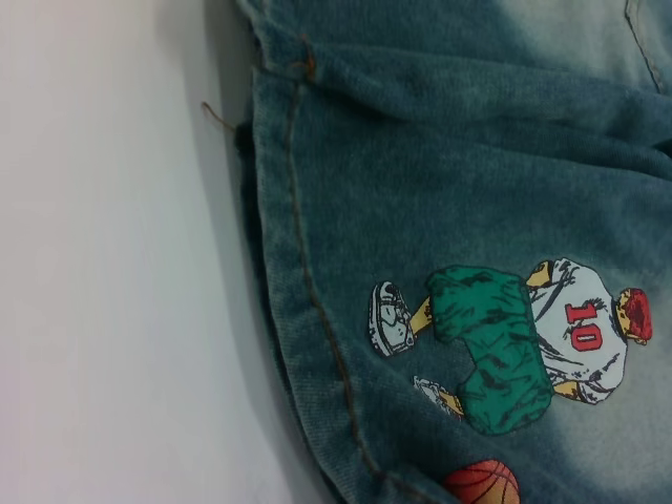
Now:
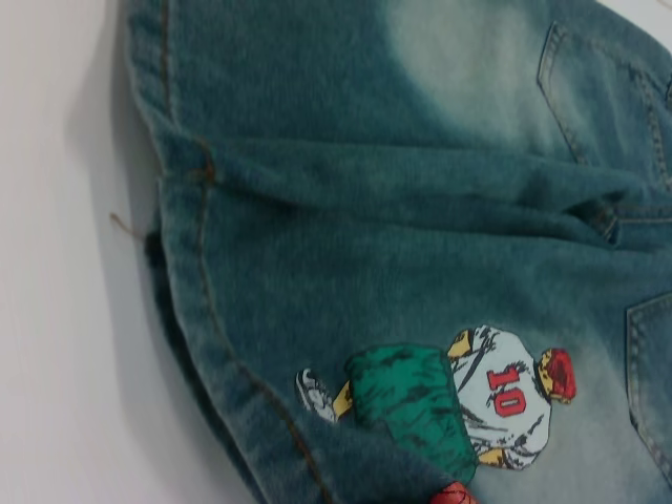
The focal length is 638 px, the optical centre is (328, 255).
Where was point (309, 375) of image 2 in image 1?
[388, 288]
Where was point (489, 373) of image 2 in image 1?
[567, 306]
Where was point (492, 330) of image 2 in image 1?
[572, 264]
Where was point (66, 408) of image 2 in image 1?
[162, 290]
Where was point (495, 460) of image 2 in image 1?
[569, 392]
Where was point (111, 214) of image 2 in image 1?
[203, 103]
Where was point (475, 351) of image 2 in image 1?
[554, 283]
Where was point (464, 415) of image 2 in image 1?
[541, 345]
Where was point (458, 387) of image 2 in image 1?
[536, 317]
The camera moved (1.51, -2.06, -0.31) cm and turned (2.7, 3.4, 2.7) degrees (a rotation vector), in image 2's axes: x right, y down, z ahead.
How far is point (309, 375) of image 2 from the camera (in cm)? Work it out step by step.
In image 1: (388, 288)
Lens distortion: small
Corrected for the turn = (388, 288) rotated by (-2.7, -3.4, -2.7) degrees = (352, 316)
Shift in y = 316 − 375 = -59 px
Pixels from centre = 316 − 255 = 61 px
Depth = (focal length × move down − pixels from centre × move ahead) ÷ shift = (638 × (-2.06) − 61 × (-0.31)) ÷ (-59) = (-1314.28 − (-18.91)) ÷ (-59) = -1295.37 ÷ (-59) = 22.0 cm
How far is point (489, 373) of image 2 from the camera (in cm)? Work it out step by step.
In image 1: (567, 306)
Lens distortion: small
Corrected for the turn = (567, 306) rotated by (-2.7, -3.4, -2.7) degrees = (528, 325)
Shift in y = 325 − 373 = -48 px
Pixels from centre = 325 − 255 = 70 px
Depth = (focal length × move down − pixels from centre × move ahead) ÷ shift = (638 × (-2.06) − 70 × (-0.31)) ÷ (-48) = (-1314.28 − (-21.7)) ÷ (-48) = -1292.58 ÷ (-48) = 26.9 cm
